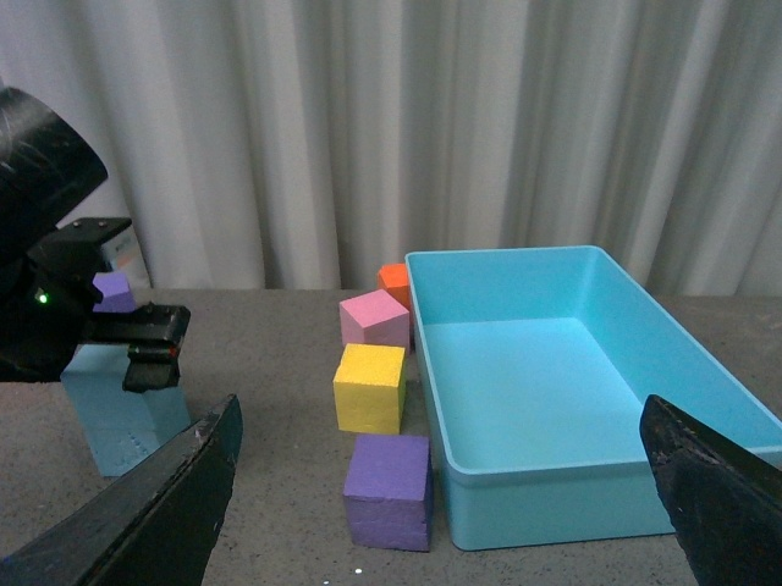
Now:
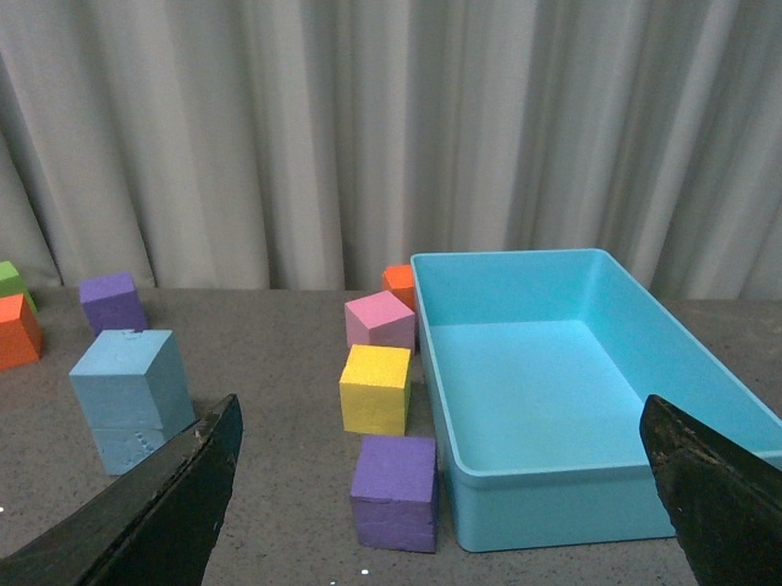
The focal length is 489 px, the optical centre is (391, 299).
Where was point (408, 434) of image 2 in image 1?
[402, 432]
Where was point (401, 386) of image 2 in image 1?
[395, 385]
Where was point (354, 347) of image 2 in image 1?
[349, 346]
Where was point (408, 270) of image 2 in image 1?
[403, 268]
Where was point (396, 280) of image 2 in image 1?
[391, 278]
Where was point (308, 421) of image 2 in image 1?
[303, 421]
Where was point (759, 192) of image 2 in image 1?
[754, 188]
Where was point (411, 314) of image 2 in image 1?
[405, 312]
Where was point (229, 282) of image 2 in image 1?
[224, 282]
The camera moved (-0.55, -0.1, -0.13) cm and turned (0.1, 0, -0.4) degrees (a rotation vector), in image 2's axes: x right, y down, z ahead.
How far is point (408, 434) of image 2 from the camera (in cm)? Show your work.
Same point in image 1: (402, 432)
Lens distortion: small
Corrected for the turn = (402, 432) rotated by (-0.1, 0, 0.4) degrees = (401, 433)
Parallax in x = 401 - 408 = -7 px, too small to triangulate
Depth ~ 47.1 cm
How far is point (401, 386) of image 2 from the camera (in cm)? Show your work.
Same point in image 1: (395, 385)
Lens distortion: small
Corrected for the turn = (395, 385) rotated by (-0.1, 0, 0.4) degrees = (394, 386)
Parallax in x = 394 - 401 = -7 px, too small to triangulate
Depth ~ 43.1 cm
